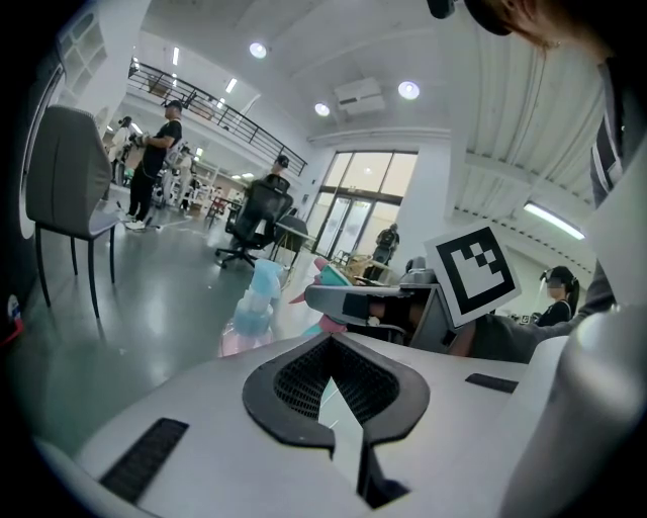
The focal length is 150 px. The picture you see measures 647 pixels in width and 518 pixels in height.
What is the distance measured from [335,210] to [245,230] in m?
4.107

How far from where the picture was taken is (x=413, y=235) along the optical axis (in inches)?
136.59

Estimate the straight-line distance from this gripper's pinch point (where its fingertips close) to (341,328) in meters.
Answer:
0.049

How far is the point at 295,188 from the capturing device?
19.513 ft

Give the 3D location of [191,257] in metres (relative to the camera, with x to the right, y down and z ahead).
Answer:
(-1.493, 0.005, 1.350)

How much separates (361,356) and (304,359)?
0.105 ft

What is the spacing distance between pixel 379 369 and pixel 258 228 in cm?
171.0

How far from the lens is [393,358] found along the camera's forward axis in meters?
0.069

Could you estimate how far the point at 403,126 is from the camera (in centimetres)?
341.7

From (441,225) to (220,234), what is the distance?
489.6cm

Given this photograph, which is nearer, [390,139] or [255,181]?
[255,181]

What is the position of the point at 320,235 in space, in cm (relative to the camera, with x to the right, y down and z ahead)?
(-25.5, -77.3, 536.0)

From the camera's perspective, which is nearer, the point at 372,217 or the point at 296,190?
the point at 372,217

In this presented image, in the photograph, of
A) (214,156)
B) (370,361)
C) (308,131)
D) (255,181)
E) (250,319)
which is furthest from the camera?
(308,131)

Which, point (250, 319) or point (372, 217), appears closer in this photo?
point (250, 319)

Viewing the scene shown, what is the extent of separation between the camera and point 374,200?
14.618ft

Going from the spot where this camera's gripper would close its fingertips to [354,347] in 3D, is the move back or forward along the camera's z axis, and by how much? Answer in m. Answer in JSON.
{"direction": "back", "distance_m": 0.026}

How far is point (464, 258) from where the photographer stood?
0.091m

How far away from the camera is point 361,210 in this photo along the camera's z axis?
4676 mm

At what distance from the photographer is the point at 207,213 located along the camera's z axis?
3579 millimetres

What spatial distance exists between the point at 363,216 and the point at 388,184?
1.254m

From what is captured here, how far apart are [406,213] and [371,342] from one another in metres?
4.215

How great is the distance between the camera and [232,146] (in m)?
3.745

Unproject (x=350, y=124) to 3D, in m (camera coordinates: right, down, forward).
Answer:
(0.805, -4.836, 4.550)

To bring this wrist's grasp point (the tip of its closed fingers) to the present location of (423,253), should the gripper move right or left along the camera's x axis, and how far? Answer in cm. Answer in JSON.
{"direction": "right", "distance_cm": 224.3}

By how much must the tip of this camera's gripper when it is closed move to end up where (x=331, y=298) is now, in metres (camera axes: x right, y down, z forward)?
(-0.005, -0.013, 0.033)

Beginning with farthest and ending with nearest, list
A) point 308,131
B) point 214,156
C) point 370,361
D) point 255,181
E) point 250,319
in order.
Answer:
point 308,131 → point 214,156 → point 255,181 → point 250,319 → point 370,361
